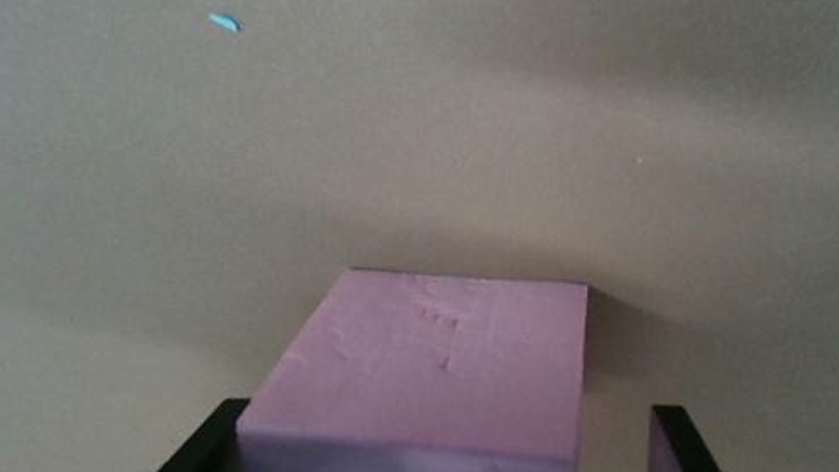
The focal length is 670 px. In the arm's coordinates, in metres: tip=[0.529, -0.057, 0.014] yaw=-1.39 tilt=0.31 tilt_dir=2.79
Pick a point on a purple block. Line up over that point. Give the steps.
Purple block: pixel (410, 435)
Going straight down, the gripper lands at: (455, 437)
Error right in the picture: about 0.001 m
Error up in the picture: about 0.033 m
Picture right, in the arm's axes = (cos(yaw), sin(yaw)) = (cos(-1.39), sin(-1.39)) = (0.180, -0.984)
Picture up, in the arm's axes = (-sin(yaw), cos(yaw)) = (0.984, 0.180)
Move = error right * picture right + error up * picture up = 0.001 * (0.180, -0.984) + 0.033 * (0.984, 0.180) = (0.033, 0.005) m
New position = tip + move = (0.529, -0.057) + (0.033, 0.005) = (0.562, -0.052) m
Distance to move = sqrt(0.033^2 + 0.005^2) = 0.033 m
Lined up before moving (within 0.02 m)? 0.033 >= 0.02, so no
